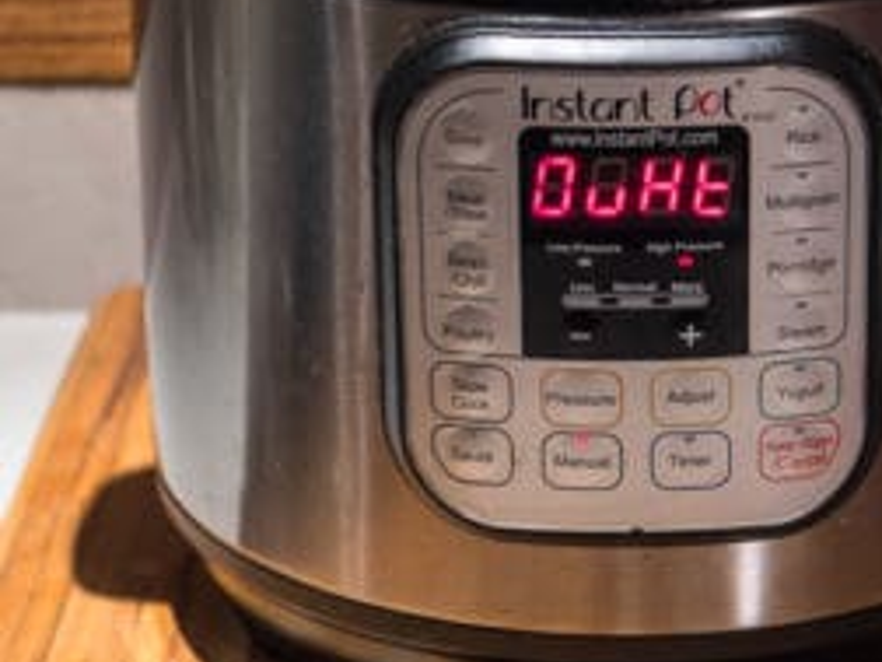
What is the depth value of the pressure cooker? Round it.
98 centimeters
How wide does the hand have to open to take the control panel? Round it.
12 centimeters
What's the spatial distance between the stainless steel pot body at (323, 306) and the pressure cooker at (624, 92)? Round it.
11 centimeters
